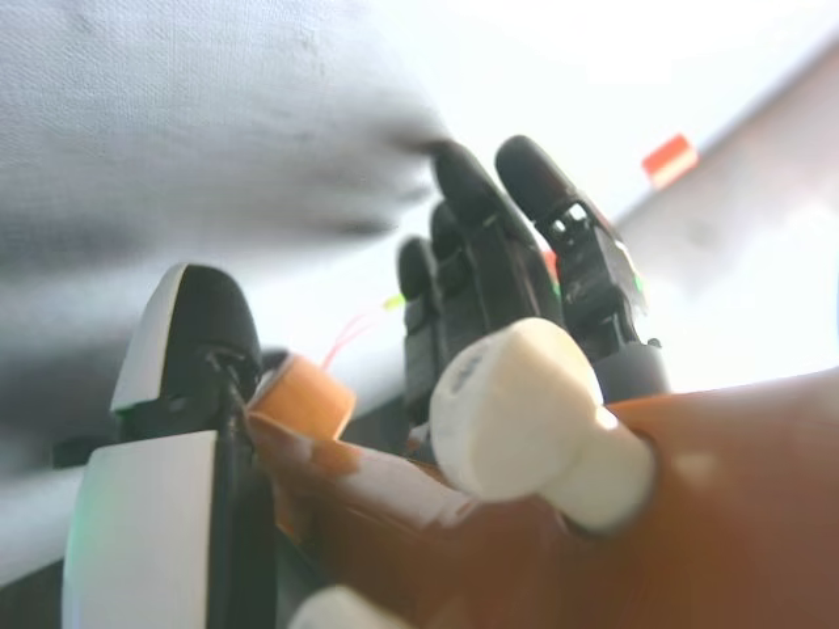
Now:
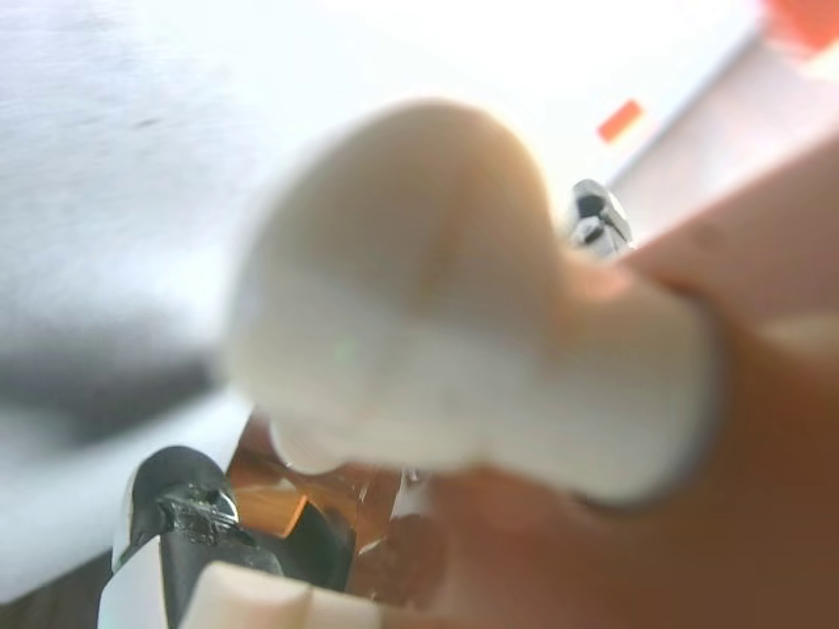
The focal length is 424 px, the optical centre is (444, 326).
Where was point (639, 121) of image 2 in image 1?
[683, 155]
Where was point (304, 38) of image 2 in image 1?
[446, 75]
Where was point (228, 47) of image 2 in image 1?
[384, 80]
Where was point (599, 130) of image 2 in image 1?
[644, 162]
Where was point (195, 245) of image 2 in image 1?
[293, 252]
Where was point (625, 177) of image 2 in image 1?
[653, 203]
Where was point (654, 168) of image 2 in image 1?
[682, 197]
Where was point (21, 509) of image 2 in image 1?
[48, 494]
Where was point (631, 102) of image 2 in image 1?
[679, 137]
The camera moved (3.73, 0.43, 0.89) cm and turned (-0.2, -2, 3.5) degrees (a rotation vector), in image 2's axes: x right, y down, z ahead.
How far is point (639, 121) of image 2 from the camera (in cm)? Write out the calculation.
Same point in image 1: (683, 155)
Lens distortion: small
Corrected for the turn = (683, 155) rotated by (0.2, 2, -3.5) degrees = (692, 135)
Parallax in x = 692 − 639 = 53 px
Pixels from centre = 692 − 444 = 248 px
Depth = (focal length × move right − pixels from centre × move ahead) ÷ parallax = (424 × 3.73 − 248 × 0.89) ÷ 53 = (1581.52 − 220.72) ÷ 53 = 1360.8 ÷ 53 = 25.7 cm
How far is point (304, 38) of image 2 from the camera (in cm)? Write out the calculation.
Same point in image 1: (446, 75)
Lens distortion: small
Corrected for the turn = (446, 75) rotated by (0.2, 2, -3.5) degrees = (445, 73)
Parallax in x = 445 − 304 = 141 px
Pixels from centre = 445 − 444 = 1 px
Depth = (focal length × move right − pixels from centre × move ahead) ÷ parallax = (424 × 3.73 − 1 × 0.89) ÷ 141 = (1581.52 − 0.89) ÷ 141 = 1580.63 ÷ 141 = 11.2 cm
